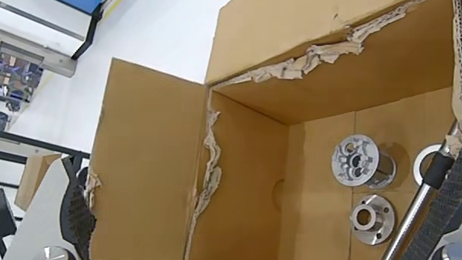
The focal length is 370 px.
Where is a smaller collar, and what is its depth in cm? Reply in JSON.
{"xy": [373, 218], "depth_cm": 40.2}
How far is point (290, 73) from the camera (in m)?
0.39
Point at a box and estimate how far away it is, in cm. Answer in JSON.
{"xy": [242, 172], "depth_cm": 48.5}
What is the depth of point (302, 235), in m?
0.49
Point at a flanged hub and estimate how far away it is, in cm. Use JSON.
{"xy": [358, 160], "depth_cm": 39.8}
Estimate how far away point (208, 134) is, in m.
0.46
